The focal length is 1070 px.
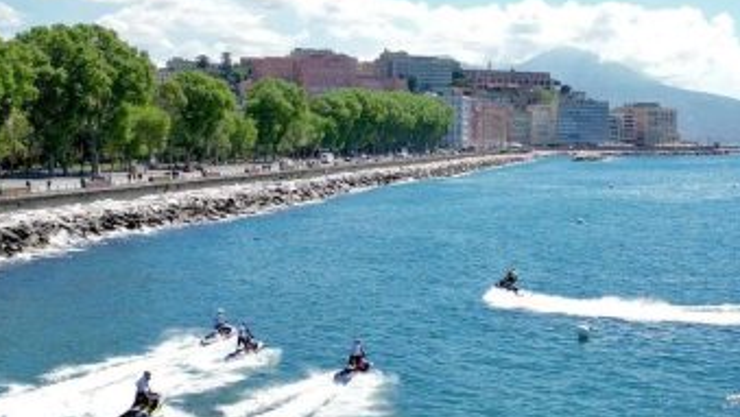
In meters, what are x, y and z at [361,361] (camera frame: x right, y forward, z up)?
(-0.39, 48.84, -7.04)

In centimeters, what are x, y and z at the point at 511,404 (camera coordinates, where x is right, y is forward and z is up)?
(592, 4410, -820)

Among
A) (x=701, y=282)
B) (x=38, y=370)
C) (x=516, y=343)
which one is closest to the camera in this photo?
(x=38, y=370)

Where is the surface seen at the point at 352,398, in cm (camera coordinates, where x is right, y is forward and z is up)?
(-73, 4488, -804)

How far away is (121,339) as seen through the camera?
5529cm

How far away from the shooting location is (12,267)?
80035mm

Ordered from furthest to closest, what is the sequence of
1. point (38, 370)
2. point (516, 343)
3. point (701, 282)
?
point (701, 282) → point (516, 343) → point (38, 370)

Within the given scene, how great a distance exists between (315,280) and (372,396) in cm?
3361

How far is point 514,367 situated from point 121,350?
1923 centimetres

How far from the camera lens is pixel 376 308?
67.0 m

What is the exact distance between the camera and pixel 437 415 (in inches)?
1667

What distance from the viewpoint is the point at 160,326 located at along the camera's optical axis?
195 ft

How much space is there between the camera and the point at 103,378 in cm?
4647

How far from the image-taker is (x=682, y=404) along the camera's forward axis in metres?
43.4

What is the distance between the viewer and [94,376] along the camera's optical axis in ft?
154

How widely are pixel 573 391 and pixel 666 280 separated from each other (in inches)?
1409

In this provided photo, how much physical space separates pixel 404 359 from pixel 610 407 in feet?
41.0

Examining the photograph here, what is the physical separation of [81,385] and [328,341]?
49.6 ft

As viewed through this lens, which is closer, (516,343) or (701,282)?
(516,343)

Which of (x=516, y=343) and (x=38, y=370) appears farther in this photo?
(x=516, y=343)

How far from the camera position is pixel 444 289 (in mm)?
75641

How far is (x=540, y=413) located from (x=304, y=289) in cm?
3384
